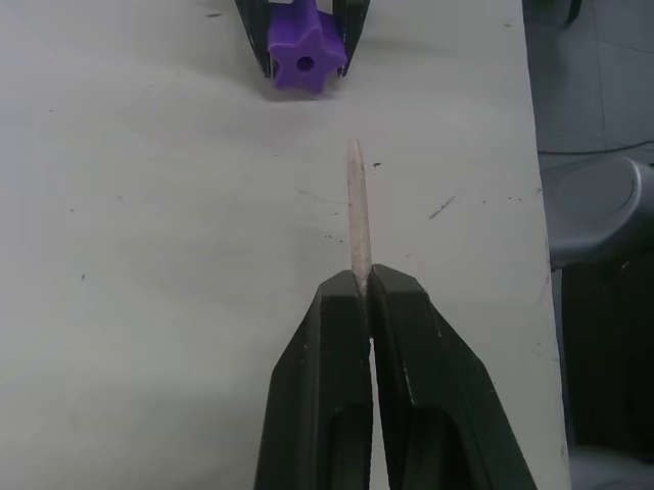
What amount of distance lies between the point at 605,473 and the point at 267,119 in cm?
30.4

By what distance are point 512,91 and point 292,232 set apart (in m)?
0.133

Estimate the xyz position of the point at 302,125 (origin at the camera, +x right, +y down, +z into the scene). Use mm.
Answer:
(-11, -53, 179)

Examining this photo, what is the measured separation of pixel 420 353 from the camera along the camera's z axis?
0.212 feet

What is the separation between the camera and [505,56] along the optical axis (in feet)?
0.684

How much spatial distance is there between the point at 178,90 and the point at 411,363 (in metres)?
0.174

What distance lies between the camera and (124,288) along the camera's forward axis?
0.141m

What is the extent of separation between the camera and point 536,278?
151 mm

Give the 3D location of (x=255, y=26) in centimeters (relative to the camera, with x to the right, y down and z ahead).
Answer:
(-2.9, -8.9, 16.3)

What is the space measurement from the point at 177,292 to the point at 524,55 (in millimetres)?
208

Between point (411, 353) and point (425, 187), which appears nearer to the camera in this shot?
point (411, 353)

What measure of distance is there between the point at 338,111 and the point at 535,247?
10.3cm

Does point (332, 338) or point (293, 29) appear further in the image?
point (293, 29)

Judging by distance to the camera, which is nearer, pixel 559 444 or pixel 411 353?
pixel 411 353

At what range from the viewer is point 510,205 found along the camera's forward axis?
165 millimetres

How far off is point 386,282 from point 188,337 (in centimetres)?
8.1

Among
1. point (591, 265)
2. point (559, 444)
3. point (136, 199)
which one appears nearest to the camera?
point (559, 444)

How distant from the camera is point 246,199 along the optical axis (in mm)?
159

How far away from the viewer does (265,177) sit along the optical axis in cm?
16.4

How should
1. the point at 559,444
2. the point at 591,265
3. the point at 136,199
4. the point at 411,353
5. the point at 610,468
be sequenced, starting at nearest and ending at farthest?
the point at 411,353, the point at 559,444, the point at 136,199, the point at 610,468, the point at 591,265

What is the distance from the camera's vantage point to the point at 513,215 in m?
0.163

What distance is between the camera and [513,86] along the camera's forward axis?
19.8cm

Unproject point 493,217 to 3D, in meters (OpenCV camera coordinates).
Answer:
(0.067, -0.010, 0.162)
